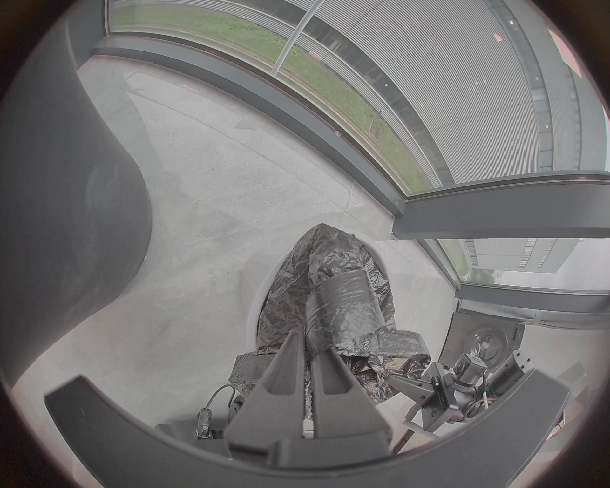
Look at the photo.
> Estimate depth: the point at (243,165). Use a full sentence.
From the lens, the point at (243,165) is about 35.7 centimeters away.
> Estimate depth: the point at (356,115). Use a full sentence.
From the lens, the point at (356,115) is about 37.9 centimeters away.
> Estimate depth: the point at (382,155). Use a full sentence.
From the lens, the point at (382,155) is about 48.1 centimeters away.
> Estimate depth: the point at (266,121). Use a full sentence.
From the lens, the point at (266,121) is about 37.8 centimeters away.
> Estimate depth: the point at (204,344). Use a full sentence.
From the lens, the point at (204,344) is about 30.9 centimeters away.
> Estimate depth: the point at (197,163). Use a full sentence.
From the lens, the point at (197,163) is about 30.5 centimeters away.
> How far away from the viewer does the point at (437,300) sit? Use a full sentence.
The photo places the point at (437,300) at a depth of 100.1 centimeters.
